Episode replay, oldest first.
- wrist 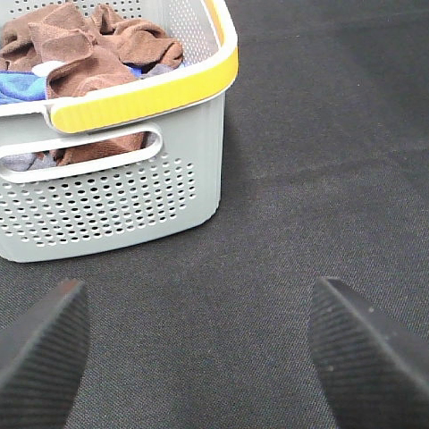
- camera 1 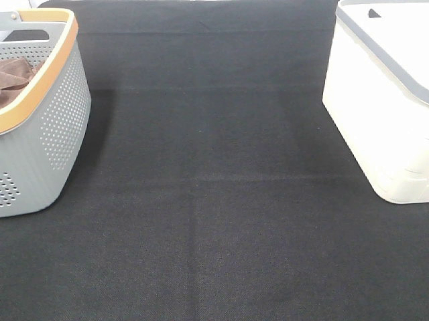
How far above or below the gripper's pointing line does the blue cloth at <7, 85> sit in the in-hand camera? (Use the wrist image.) Target offset 1.2 cm up.
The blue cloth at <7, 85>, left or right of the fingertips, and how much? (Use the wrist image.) My estimate is 20.3 cm to the left.
